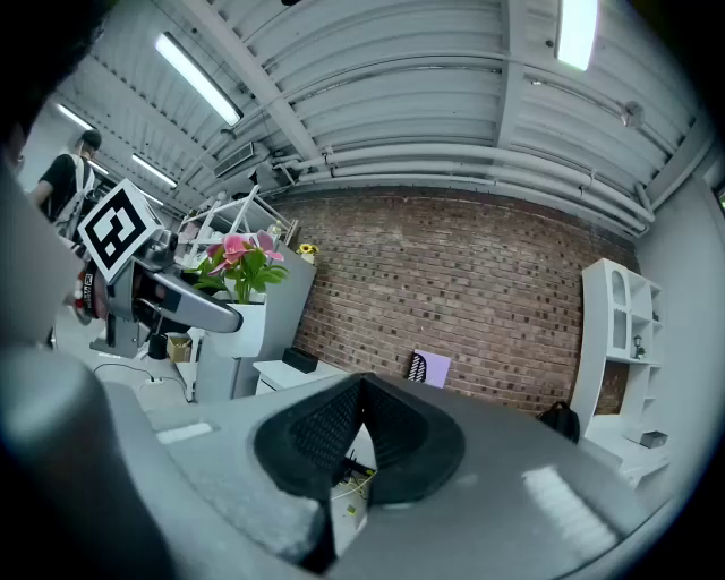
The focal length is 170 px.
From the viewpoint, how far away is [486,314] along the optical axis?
3.429ft

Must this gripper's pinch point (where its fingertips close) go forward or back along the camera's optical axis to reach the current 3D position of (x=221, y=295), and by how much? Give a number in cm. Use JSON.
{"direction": "forward", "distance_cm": 6.7}

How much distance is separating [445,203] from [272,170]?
6.956ft

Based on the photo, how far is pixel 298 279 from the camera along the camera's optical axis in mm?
1333

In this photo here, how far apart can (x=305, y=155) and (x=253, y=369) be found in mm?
2169

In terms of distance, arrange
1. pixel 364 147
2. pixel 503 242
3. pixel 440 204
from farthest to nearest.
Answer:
pixel 364 147, pixel 440 204, pixel 503 242

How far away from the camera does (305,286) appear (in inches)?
56.04

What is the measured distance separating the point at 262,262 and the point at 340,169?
1.836 meters

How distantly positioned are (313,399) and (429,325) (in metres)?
1.214

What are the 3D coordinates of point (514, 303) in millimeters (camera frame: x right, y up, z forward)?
(1101, -114, 992)

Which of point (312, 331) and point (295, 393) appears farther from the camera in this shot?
point (312, 331)

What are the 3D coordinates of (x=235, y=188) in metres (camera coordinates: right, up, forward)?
(-2.111, 1.638, 2.208)

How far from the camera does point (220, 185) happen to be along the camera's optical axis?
220.1 centimetres

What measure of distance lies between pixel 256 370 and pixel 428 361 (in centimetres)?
118.8

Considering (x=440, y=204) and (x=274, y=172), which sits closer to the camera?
(x=440, y=204)

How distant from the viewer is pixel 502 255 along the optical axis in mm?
1111

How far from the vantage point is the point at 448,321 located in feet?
3.680

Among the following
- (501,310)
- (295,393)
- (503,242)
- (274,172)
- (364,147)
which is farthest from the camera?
(274,172)

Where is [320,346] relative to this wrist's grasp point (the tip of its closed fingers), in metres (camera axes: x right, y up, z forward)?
(-0.350, -0.441, 1.265)

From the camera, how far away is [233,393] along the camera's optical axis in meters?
0.858

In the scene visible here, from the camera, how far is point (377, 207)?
5.285 feet

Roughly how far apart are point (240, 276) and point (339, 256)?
4.688ft

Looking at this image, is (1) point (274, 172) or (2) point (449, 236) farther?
(1) point (274, 172)

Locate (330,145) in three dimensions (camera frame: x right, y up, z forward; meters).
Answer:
(-0.385, 1.692, 1.675)

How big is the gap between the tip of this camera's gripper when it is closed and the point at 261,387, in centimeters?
106.1

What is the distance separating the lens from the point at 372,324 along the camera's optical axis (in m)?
1.289

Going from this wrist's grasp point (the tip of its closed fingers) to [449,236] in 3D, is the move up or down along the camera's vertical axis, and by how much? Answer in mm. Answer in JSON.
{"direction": "up", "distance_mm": 477}
